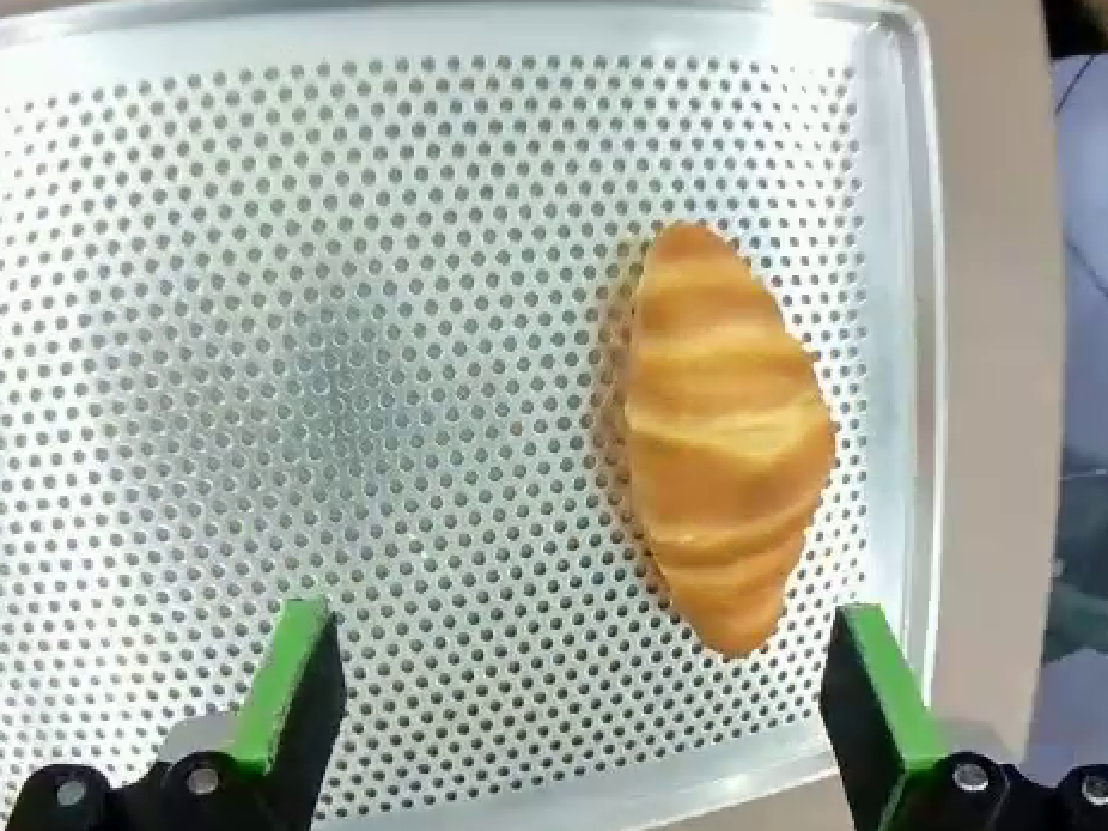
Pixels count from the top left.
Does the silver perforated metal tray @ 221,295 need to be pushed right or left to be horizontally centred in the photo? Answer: Right
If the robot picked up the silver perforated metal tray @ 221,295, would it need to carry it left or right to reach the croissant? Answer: Right
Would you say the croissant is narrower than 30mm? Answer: No
